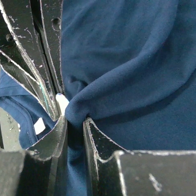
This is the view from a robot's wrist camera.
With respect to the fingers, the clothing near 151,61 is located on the right.
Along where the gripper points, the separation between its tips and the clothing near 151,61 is 5.2 centimetres.
